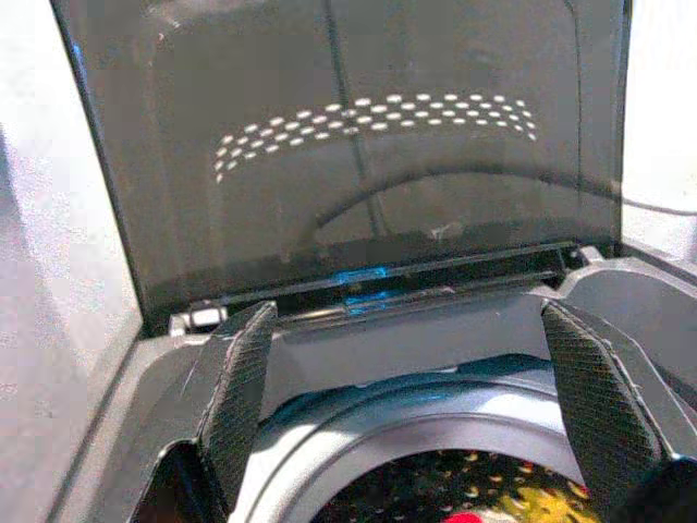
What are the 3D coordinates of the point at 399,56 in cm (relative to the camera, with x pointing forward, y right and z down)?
(34.7, 3.7, -16.0)

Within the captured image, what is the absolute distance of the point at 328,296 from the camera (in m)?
0.395

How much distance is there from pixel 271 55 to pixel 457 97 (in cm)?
15.3

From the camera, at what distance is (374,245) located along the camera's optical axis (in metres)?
0.403

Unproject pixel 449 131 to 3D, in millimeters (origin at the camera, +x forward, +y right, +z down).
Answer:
(373, 82, -108)

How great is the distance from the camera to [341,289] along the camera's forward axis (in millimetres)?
395

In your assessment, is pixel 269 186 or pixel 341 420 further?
pixel 341 420

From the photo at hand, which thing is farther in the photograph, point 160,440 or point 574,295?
point 574,295

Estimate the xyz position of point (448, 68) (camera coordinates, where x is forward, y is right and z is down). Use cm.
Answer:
(35.5, 7.7, -15.4)

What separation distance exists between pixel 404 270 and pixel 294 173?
0.425ft

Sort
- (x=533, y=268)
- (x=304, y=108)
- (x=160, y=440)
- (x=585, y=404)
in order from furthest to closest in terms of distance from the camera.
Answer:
1. (x=533, y=268)
2. (x=304, y=108)
3. (x=585, y=404)
4. (x=160, y=440)

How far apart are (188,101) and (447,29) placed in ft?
0.680

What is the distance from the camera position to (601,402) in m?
0.081

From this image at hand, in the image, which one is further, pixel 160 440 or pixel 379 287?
pixel 379 287

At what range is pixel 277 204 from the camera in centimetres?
37.3

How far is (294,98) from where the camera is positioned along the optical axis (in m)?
0.346

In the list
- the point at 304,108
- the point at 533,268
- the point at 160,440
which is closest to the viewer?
the point at 160,440

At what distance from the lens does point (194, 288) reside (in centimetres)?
38.5

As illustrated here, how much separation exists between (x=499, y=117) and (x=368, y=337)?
0.219 meters

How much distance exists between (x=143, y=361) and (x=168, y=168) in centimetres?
14.9

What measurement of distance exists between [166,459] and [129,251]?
34.2 cm

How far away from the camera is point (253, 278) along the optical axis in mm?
394

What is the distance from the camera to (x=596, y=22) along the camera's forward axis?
357mm
